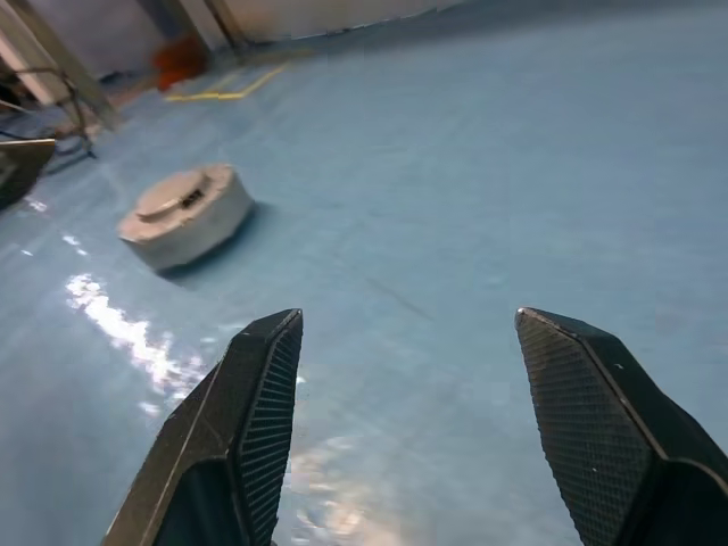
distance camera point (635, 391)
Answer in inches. 2.6
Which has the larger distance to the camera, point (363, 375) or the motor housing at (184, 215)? motor housing at (184, 215)
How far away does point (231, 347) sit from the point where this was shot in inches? 3.1
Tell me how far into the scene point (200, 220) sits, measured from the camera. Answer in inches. 12.1
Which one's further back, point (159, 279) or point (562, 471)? point (159, 279)
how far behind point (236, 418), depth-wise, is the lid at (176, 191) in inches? 10.2
